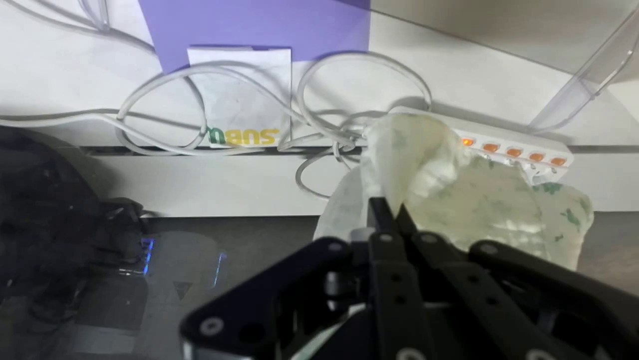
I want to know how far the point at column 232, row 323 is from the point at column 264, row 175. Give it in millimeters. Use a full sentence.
The distance from the point at column 232, row 323 to the point at column 264, row 175 is 535 millimeters.

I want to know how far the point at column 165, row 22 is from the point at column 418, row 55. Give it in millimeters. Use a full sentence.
The distance from the point at column 165, row 22 to the point at column 418, row 55 is 308 millimeters.

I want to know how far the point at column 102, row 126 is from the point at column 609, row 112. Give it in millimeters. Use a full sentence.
The distance from the point at column 102, row 126 to the point at column 609, row 112 is 746 millimeters.

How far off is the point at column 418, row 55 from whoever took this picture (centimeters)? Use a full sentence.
The distance between the lens and the point at column 418, row 55 is 46.9 centimeters.

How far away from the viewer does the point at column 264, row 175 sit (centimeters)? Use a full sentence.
The depth of the point at column 264, row 175 is 61.4 centimeters.

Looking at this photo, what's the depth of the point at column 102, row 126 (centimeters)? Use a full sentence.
The point at column 102, row 126 appears at a camera distance of 52.4 centimeters.

